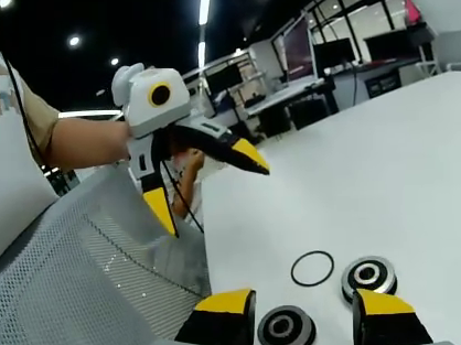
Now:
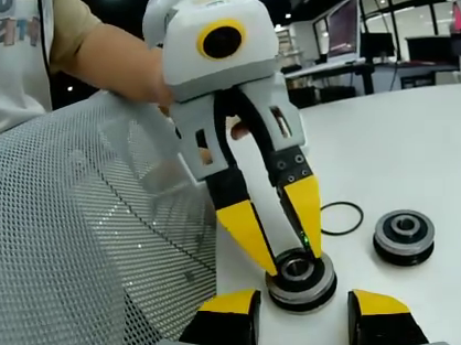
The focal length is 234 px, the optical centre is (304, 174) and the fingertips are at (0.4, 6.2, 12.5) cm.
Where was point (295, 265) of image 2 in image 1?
[278, 323]
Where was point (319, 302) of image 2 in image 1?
out of view
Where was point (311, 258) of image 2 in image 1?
[291, 315]
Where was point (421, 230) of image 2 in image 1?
[381, 276]
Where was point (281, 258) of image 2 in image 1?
[267, 318]
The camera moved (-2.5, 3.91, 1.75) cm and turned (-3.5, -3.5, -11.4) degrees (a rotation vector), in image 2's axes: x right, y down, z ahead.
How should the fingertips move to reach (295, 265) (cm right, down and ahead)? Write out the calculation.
In image 1: (278, 323)
Lens distortion: too large to triangulate
Depth ≈ 13.2 cm
Right of the camera ≈ -0.5 cm
Down from the camera ≈ 5.4 cm
From the fingertips = (right, down, depth) - fingertips = (-0.5, 5.4, 13.2) - (0.4, 6.2, 12.5) = (-0.9, -0.8, 0.7) cm
Between the fingers? maybe
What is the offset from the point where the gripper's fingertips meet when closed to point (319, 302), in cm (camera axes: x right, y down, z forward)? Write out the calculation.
In image 1: out of view, so can't triangulate
Depth ≈ 11.8 cm
Right of the camera ≈ 0.9 cm
Down from the camera ≈ 7.2 cm
From the fingertips = (right, down, depth) - fingertips = (0.9, 7.2, 11.8) - (0.4, 6.2, 12.5) = (0.5, 1.0, -0.7) cm
Between the fingers? maybe
